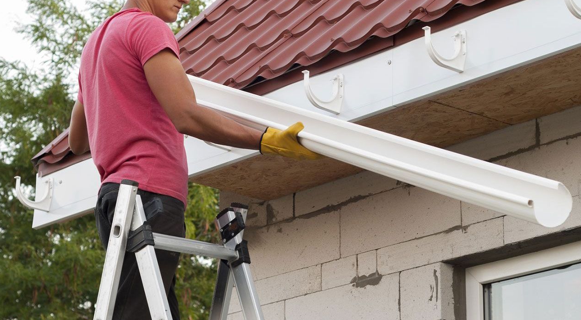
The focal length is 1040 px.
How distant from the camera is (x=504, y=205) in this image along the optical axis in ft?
8.47

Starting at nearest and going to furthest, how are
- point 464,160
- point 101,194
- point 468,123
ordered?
point 464,160, point 101,194, point 468,123

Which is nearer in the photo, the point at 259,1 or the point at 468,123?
the point at 468,123

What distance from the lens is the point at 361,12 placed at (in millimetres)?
4419

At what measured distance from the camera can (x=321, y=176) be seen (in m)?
4.86

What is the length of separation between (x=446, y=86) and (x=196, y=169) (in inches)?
51.5

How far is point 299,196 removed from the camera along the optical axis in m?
5.10

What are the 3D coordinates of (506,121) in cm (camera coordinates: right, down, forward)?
(89, -16, 428)

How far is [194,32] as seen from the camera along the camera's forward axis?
228 inches

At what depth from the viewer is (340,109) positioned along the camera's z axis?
156 inches

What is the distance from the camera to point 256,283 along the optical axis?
5.17 metres

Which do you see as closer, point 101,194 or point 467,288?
point 101,194

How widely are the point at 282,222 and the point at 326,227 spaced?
0.95ft

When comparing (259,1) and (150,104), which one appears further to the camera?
(259,1)

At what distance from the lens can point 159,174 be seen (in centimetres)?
337

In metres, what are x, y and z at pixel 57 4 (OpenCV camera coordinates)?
(-3.78, -2.52, 17.00)

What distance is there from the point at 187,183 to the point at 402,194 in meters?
1.40

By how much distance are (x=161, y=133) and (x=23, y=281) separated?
11781 mm

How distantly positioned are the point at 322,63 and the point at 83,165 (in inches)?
57.7

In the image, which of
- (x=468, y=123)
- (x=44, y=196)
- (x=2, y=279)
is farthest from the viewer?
(x=2, y=279)

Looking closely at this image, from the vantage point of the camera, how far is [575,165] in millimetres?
4077

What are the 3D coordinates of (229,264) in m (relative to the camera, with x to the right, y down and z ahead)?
(-0.20, 0.35, 3.46)

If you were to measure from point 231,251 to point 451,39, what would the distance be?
3.58ft
